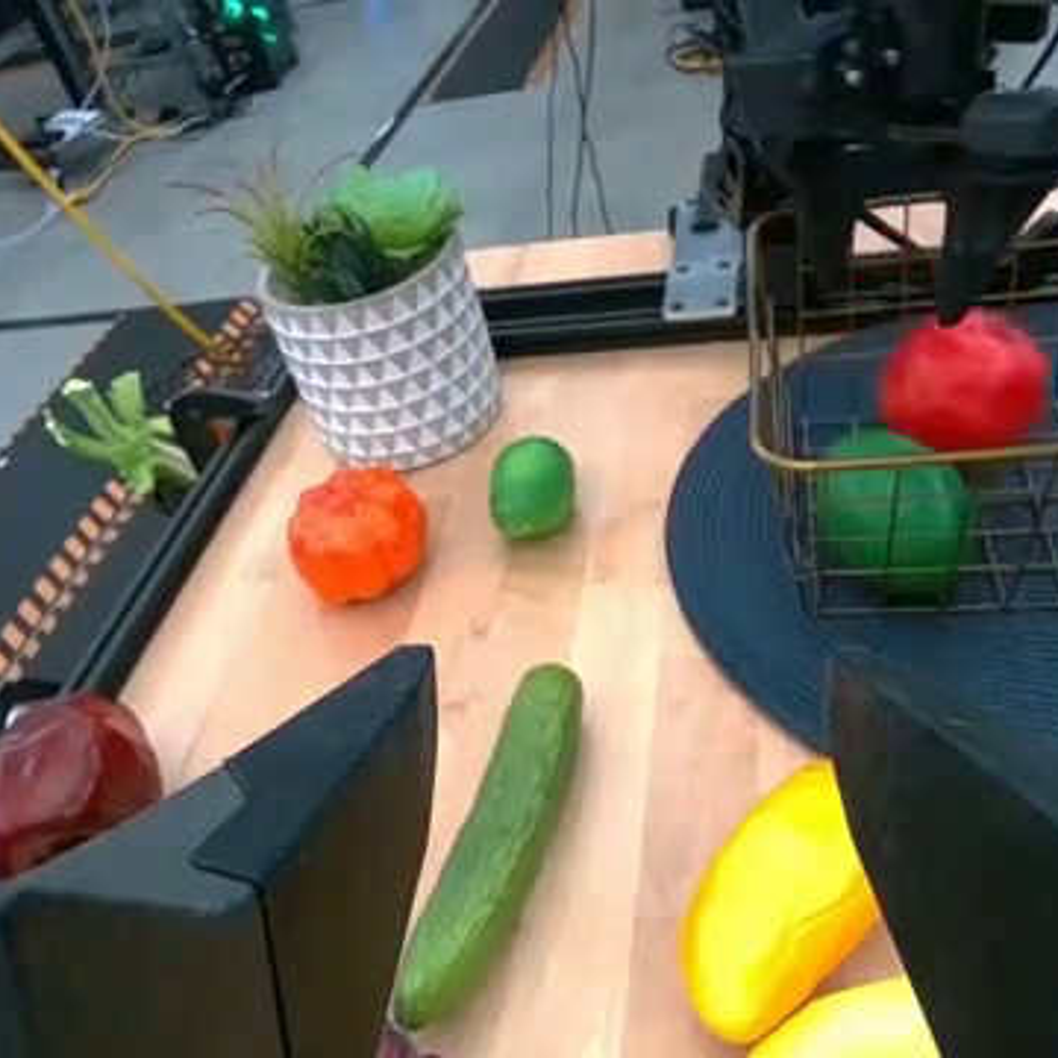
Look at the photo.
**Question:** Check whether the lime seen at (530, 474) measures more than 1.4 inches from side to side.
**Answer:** yes

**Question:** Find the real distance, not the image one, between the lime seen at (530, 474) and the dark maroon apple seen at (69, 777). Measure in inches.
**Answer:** approximately 10.6 inches

